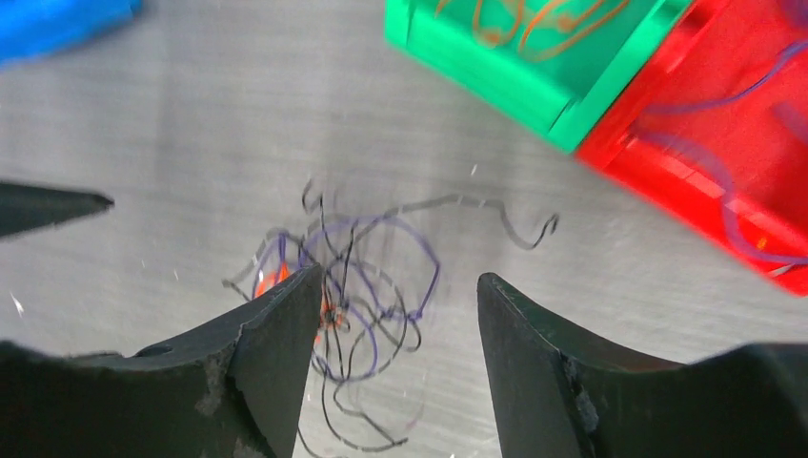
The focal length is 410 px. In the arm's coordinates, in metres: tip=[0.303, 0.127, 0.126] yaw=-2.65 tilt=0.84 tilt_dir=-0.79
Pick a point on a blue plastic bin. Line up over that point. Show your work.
Blue plastic bin: at (46, 26)
Where the gripper would land: (457, 243)
Offset right in the image ≈ -0.280 m
Offset up in the image ≈ 0.145 m
Image right, in the arm's axes = (cos(yaw), sin(yaw)) = (cos(-2.65), sin(-2.65)) = (-0.882, -0.472)
Image up, in the arm's axes = (-sin(yaw), cos(yaw)) = (0.472, -0.882)
Move = offset right × image right + offset up × image up = -0.280 × (-0.882, -0.472) + 0.145 × (0.472, -0.882) = (0.315, 0.004) m
New position = tip + move = (0.303, 0.127) + (0.315, 0.004) = (0.618, 0.131) m
Length of the move = √(0.315² + 0.004²) = 0.315 m
Lined up already (within 0.02 m)? 0.315 ≥ 0.02, so no
